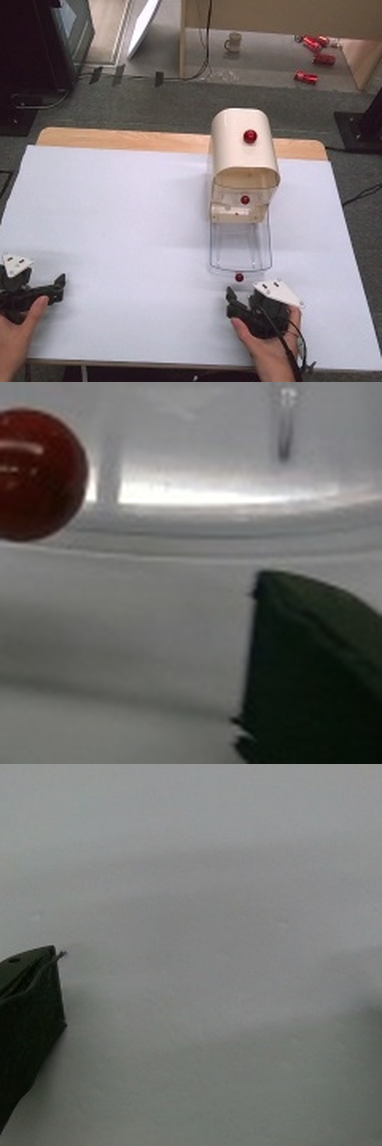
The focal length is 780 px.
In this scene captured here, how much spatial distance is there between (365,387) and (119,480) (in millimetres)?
49

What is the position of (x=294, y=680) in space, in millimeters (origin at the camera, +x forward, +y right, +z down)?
(86, 10, 11)

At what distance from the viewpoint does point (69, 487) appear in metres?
0.096

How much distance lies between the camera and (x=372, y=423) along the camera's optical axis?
0.493 ft

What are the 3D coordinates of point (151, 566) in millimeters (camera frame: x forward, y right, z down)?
(132, -7, -1)

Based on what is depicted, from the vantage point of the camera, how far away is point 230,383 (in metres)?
0.154

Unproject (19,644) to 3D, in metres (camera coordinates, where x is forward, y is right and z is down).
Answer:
(0.122, -0.027, 0.011)

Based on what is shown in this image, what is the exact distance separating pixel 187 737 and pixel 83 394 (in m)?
0.071

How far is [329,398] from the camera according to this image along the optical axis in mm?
153

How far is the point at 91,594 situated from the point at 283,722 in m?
0.049

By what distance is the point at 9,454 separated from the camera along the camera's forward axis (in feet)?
0.301

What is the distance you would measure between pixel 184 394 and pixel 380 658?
0.286 feet

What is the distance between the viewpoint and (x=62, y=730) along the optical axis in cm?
11.5

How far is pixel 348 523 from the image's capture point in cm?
13.9

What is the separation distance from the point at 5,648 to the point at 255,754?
4.2cm

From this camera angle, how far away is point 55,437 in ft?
0.309

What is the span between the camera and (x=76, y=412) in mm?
148
